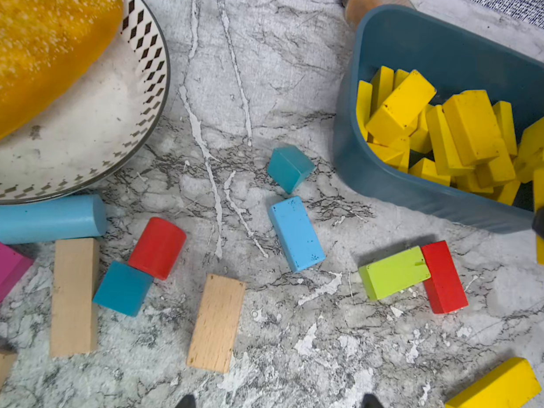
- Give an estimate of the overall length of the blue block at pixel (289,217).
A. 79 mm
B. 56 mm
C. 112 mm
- B
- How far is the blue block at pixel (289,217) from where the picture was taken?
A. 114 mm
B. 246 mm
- B
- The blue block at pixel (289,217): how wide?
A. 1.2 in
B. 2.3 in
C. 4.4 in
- A
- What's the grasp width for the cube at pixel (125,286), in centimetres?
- 3.0 cm
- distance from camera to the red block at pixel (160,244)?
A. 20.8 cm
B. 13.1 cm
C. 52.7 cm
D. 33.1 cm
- A
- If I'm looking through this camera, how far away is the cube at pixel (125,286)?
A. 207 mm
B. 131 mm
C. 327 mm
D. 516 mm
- A
